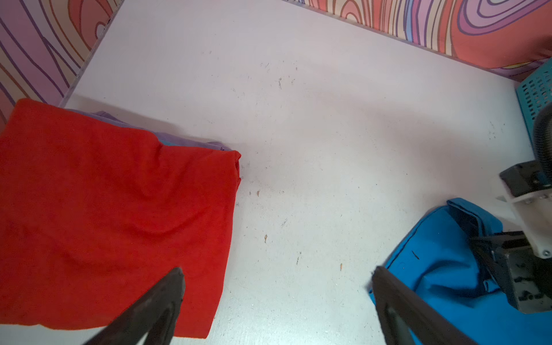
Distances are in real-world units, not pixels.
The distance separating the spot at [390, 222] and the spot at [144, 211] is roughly 35.7 centimeters.
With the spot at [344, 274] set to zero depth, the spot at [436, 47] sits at 21.4 centimeters.
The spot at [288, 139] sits 33.7 centimeters from the camera.
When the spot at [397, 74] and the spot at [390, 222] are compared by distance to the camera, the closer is the spot at [390, 222].
